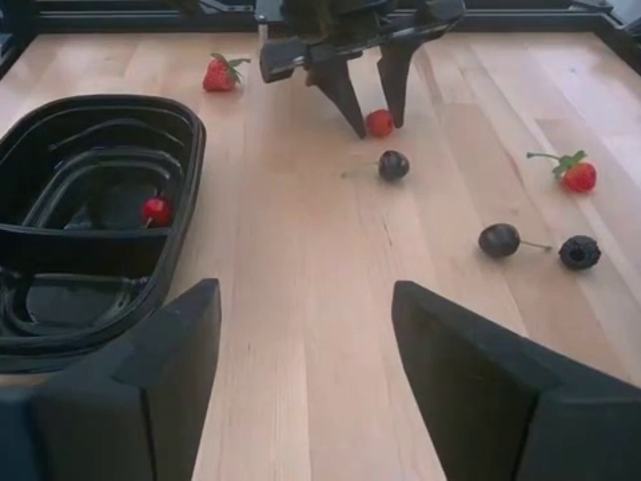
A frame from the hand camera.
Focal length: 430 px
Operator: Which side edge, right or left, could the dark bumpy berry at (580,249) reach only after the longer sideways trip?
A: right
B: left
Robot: B
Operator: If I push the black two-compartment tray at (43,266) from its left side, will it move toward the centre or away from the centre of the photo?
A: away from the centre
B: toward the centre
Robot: B
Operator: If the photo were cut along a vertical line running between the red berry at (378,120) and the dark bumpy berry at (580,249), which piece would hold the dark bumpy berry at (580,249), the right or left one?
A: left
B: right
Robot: B
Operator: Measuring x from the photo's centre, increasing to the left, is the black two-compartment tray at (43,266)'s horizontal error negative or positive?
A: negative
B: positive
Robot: B
